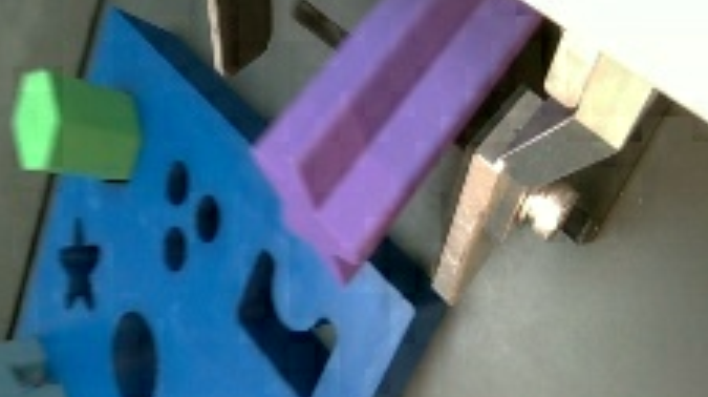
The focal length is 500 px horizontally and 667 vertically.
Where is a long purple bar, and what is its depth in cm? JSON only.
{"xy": [344, 159], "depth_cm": 13.9}
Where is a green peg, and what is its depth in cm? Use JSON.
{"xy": [61, 124], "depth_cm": 23.8}
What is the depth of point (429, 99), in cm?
14.6
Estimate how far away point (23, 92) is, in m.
0.25
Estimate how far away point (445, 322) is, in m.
0.24
